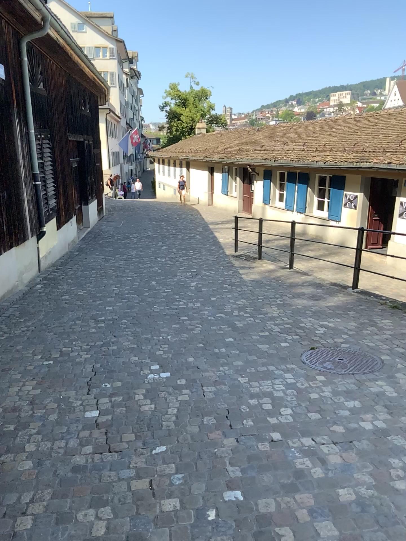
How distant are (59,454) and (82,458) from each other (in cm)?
16

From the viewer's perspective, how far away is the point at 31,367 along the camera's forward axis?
13.8 ft

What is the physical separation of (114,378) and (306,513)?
2.14 m

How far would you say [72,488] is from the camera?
2.45 meters

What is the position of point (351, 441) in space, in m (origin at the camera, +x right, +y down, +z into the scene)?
(0.91, 1.07, 2.80)

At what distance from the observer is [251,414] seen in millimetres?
3193

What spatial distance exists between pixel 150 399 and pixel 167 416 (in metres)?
0.31

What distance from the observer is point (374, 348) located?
439cm

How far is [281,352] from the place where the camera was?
439 centimetres

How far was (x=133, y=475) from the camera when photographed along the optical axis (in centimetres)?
255

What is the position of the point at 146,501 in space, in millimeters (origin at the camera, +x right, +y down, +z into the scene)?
(-299, 1197, 2328)

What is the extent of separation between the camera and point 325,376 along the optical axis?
3.81 metres

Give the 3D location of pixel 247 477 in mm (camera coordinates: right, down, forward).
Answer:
(239, 1147, 2480)

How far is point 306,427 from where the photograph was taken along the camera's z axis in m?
3.00

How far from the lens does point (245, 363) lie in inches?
163
